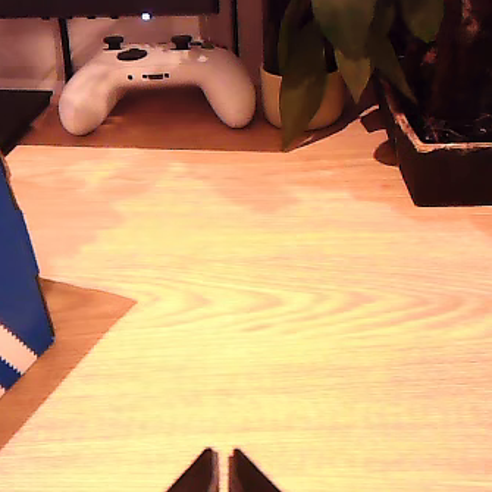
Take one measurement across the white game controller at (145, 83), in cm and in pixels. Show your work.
Real size ≈ 14.8 cm
Edges: (65, 87), (248, 78)
Size in pixels = √((248 − 65)² + (87 − 78)²) = 183 px
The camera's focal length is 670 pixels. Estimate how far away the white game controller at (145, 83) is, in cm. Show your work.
Depth = focal length × real size / size in pixels = 670 × 14.8 / 183 = 54.2 cm
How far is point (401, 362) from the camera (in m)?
0.32
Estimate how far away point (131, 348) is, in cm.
34.2
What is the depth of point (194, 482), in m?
0.11
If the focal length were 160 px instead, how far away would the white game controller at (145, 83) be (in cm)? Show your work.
Depth = focal length × real size / size in pixels = 160 × 14.8 / 183 = 12.9 cm
